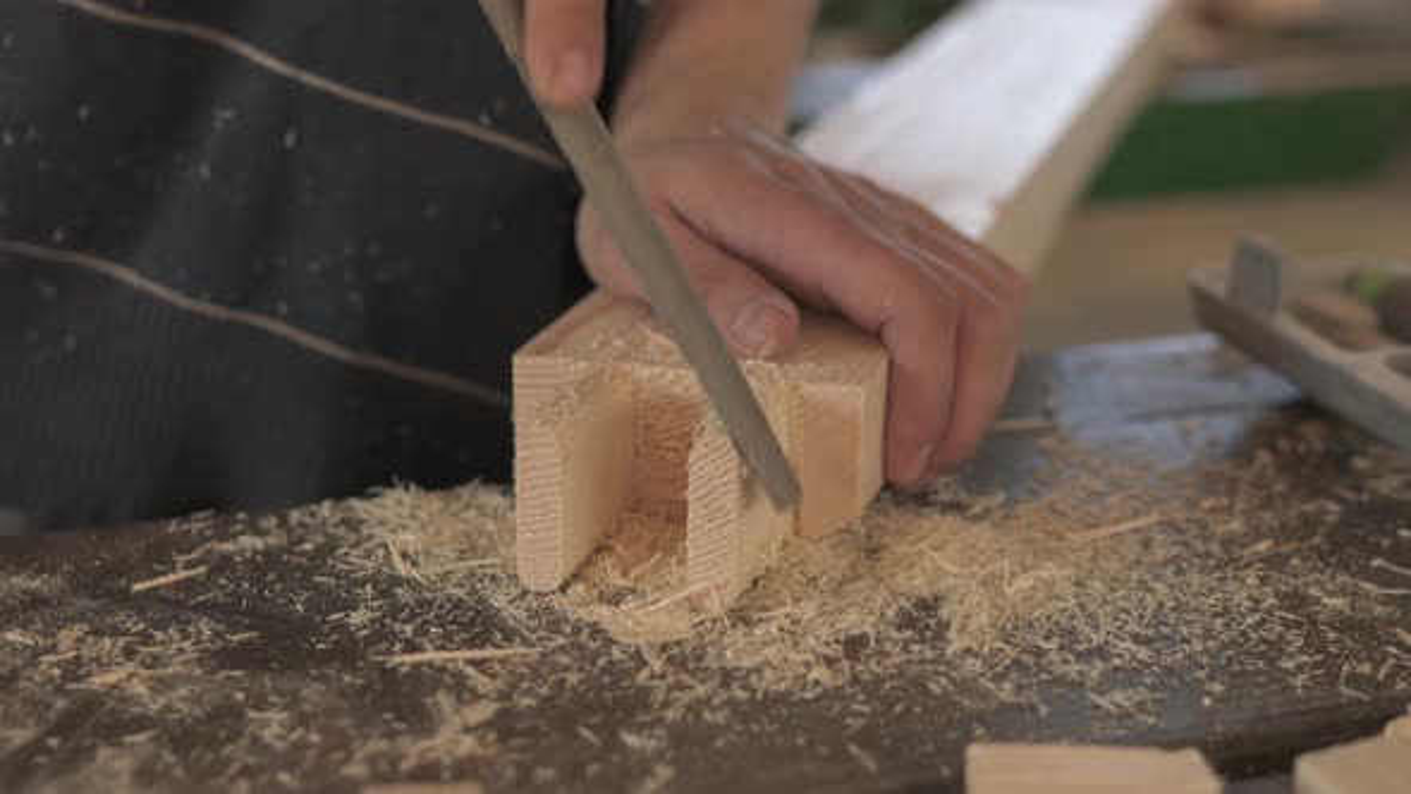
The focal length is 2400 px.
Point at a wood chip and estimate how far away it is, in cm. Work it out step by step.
Pixel: (453, 656)
Opposite edges: (376, 658), (536, 651)
Apparent size = sqrt((536 - 376)**2 + (658 - 651)**2) = 160 px
Real size ~ 3.7 cm
Distance = focal length * real size / apparent size = 2400 * 3.7 / 160 = 55.5 cm
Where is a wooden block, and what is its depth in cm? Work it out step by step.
Pixel: (682, 443)
Opposite edges: (520, 448), (883, 429)
Apparent size = sqrt((883 - 520)**2 + (448 - 429)**2) = 363 px
Real size ~ 9.2 cm
Distance = focal length * real size / apparent size = 2400 * 9.2 / 363 = 60.8 cm
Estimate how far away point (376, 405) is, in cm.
75.8
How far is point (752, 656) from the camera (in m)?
0.559
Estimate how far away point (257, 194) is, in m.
0.728
